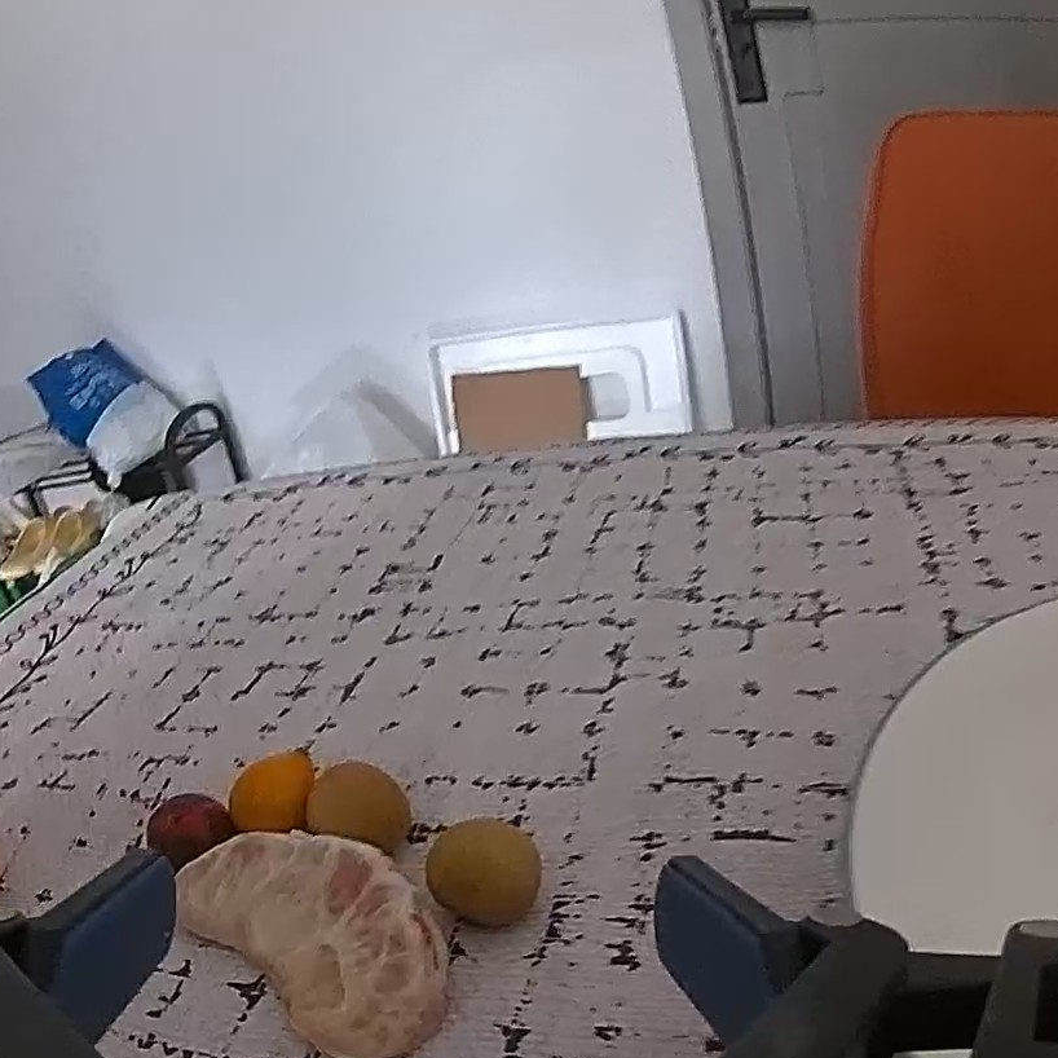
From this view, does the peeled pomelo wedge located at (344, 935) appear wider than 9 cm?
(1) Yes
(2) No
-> (2) No
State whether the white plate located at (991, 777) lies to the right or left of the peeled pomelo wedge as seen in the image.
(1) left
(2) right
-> (2) right
